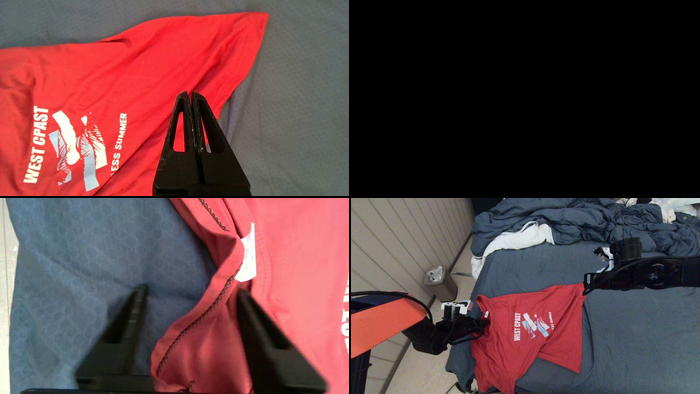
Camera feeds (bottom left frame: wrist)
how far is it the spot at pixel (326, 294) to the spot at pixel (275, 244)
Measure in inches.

2.5 in

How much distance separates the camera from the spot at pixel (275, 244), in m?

0.144 m

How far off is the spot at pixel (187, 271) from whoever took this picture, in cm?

12.5 cm

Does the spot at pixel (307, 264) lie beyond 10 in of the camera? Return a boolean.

false

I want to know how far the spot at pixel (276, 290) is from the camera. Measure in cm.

14.6 cm

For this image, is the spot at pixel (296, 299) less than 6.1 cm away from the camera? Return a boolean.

false

